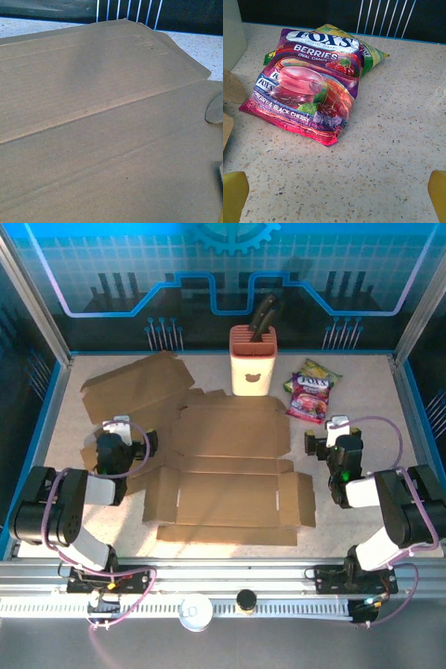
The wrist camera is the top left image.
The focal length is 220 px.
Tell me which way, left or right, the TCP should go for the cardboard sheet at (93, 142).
Left
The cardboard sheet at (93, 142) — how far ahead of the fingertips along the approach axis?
10.3 centimeters
